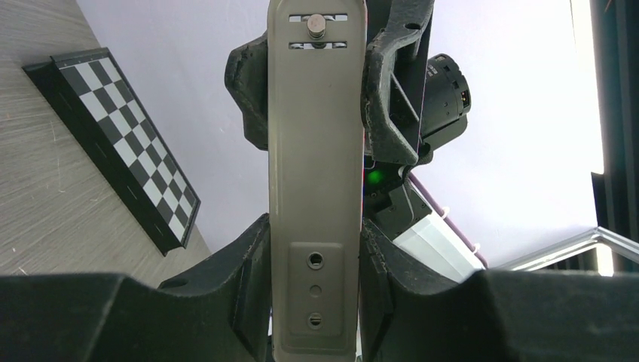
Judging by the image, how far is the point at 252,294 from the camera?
0.292ft

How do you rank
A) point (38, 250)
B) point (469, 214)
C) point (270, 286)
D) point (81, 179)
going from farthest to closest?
1. point (469, 214)
2. point (81, 179)
3. point (38, 250)
4. point (270, 286)

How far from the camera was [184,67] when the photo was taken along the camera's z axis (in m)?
0.641

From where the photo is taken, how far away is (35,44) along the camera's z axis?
0.423 m

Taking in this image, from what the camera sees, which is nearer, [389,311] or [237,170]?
[389,311]

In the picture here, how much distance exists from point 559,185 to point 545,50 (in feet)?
1.087

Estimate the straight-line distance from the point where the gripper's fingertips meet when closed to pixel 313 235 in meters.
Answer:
0.024

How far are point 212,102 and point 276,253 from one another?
1.998ft

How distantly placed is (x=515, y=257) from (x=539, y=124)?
0.348m

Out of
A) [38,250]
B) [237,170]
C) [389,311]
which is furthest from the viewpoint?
[237,170]

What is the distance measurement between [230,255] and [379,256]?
0.043 meters

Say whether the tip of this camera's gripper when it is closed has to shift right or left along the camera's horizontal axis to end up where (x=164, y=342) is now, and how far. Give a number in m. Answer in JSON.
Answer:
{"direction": "left", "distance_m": 0.020}

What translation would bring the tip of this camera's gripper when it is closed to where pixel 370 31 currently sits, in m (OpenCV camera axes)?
(0.032, -0.104, 0.035)

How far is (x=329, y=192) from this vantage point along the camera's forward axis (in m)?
0.125

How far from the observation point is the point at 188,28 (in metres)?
0.621

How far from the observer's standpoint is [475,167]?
0.772 meters

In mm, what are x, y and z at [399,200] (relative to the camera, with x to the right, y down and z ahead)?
(70, 15, 282)

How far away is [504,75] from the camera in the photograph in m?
0.712

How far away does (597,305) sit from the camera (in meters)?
0.032

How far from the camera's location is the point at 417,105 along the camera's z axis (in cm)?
17.1

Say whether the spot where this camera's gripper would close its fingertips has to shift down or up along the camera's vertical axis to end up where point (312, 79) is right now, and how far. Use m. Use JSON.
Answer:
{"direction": "up", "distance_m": 0.057}

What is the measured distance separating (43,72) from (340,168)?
45.3 cm

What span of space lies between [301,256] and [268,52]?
78mm

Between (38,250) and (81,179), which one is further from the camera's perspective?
(81,179)

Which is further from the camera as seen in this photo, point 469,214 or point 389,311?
point 469,214

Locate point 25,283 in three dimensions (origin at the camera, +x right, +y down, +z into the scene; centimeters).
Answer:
(-3.0, 1.0, 3.3)

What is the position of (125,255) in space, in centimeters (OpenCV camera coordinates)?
(-26.5, 9.8, 44.1)
